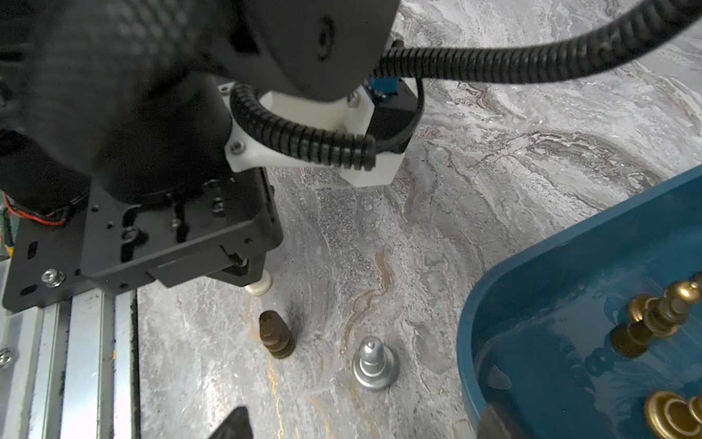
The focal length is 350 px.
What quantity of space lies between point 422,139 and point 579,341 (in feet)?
0.62

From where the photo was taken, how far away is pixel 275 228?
0.14m

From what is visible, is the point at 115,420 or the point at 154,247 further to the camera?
the point at 115,420

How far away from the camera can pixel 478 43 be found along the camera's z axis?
397 mm

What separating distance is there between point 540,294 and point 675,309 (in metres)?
0.06

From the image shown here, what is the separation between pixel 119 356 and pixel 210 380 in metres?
0.06

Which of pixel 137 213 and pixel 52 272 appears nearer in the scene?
pixel 137 213

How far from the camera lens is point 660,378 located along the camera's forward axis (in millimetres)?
183

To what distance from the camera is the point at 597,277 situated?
0.22m

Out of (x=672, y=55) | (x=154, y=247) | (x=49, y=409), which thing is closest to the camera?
(x=154, y=247)

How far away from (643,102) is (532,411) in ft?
0.98

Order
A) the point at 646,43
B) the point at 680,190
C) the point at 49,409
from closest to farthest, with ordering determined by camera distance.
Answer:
the point at 646,43 → the point at 680,190 → the point at 49,409

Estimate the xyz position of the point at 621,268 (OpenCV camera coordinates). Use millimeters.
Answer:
(178, 30, 218)

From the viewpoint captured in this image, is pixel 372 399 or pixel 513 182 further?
pixel 513 182

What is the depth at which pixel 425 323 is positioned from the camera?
216 millimetres

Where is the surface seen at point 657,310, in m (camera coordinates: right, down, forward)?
(0.159, 0.044, 0.171)

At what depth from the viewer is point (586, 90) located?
332 millimetres

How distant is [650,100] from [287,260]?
14.19 inches

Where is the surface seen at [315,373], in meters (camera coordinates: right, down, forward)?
(-0.021, 0.085, 0.205)

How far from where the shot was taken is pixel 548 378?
0.19 metres

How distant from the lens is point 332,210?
27.5 cm

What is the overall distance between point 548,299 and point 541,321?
13mm

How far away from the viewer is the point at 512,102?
1.088 ft
